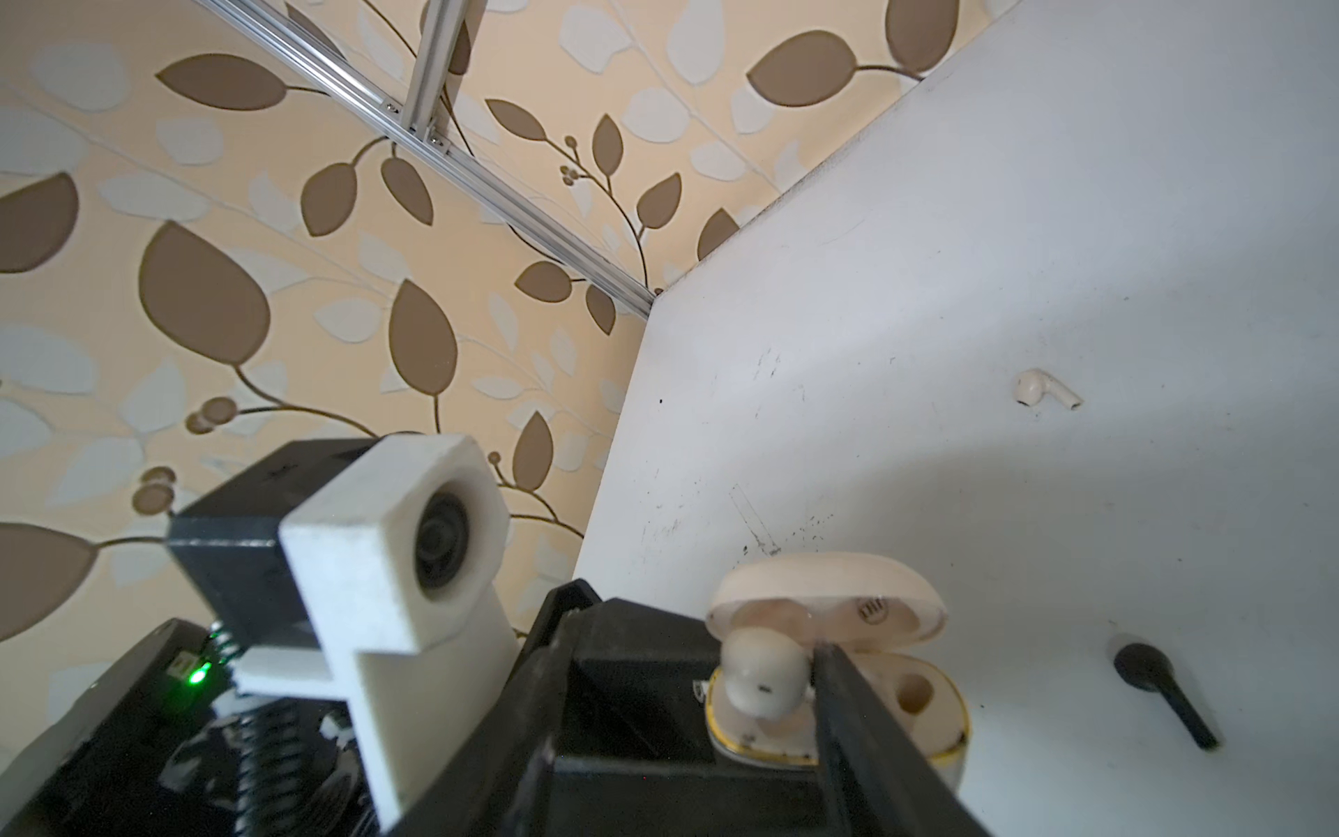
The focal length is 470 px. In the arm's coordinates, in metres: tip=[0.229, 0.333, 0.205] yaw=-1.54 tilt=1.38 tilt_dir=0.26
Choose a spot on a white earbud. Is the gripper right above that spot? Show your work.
White earbud: at (764, 677)
Where the gripper would land: (730, 688)
Gap right in the image ≈ 0.009 m
Gap up in the image ≈ 0.000 m
Image right, in the arm's axes = (cos(yaw), sin(yaw)) = (cos(-1.54), sin(-1.54)) = (0.031, -1.000)
Image up, in the arm's axes = (-sin(yaw), cos(yaw)) = (1.000, 0.031)
Move = gap right × image right + gap up × image up = 0.009 × (0.031, -1.000) + 0.000 × (1.000, 0.031) = (0.000, -0.009) m
New position = tip + move = (0.229, 0.333) + (0.000, -0.009) = (0.229, 0.324) m
Length of the move = √(0.000² + (-0.009)²) = 0.009 m
Lined up (within 0.02 m)? 0.009 < 0.02, so yes
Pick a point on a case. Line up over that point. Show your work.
Case: at (935, 724)
Where the gripper would land: (730, 688)
Gap right in the image ≈ 0.029 m
Gap up in the image ≈ -0.008 m
Image right, in the arm's axes = (cos(yaw), sin(yaw)) = (cos(-1.54), sin(-1.54)) = (0.031, -1.000)
Image up, in the arm's axes = (-sin(yaw), cos(yaw)) = (1.000, 0.031)
Move = gap right × image right + gap up × image up = 0.029 × (0.031, -1.000) + (-0.008) × (1.000, 0.031) = (-0.007, -0.029) m
New position = tip + move = (0.229, 0.333) + (-0.007, -0.029) = (0.222, 0.304) m
Length of the move = √((-0.007)² + (-0.029)²) = 0.030 m
Already lined up (within 0.02 m)? 0.030 ≥ 0.02, so no
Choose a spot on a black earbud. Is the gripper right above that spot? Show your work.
Black earbud: at (1161, 682)
Where the gripper would land: (730, 688)
Gap right in the image ≈ 0.048 m
Gap up in the image ≈ 0.023 m
Image right, in the arm's axes = (cos(yaw), sin(yaw)) = (cos(-1.54), sin(-1.54)) = (0.031, -1.000)
Image up, in the arm's axes = (-sin(yaw), cos(yaw)) = (1.000, 0.031)
Move = gap right × image right + gap up × image up = 0.048 × (0.031, -1.000) + 0.023 × (1.000, 0.031) = (0.024, -0.047) m
New position = tip + move = (0.229, 0.333) + (0.024, -0.047) = (0.253, 0.286) m
Length of the move = √(0.024² + (-0.047)²) = 0.053 m
Lined up (within 0.02 m)? 0.053 ≥ 0.02, so no
